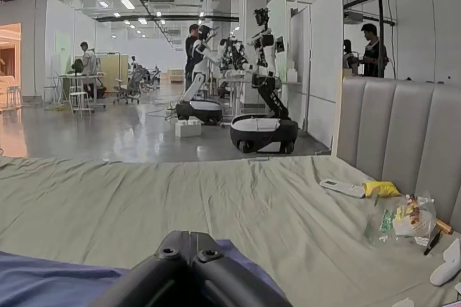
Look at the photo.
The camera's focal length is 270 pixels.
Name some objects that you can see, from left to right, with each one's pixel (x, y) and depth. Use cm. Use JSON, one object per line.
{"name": "black white mobile robot", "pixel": [208, 111], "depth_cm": 407.6}
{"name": "black white mobile robot", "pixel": [275, 131], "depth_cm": 263.7}
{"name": "white remote control", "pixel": [351, 190], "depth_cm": 71.7}
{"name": "yellow packet", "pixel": [383, 189], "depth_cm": 65.8}
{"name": "clear plastic snack bag", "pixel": [414, 218], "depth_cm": 44.2}

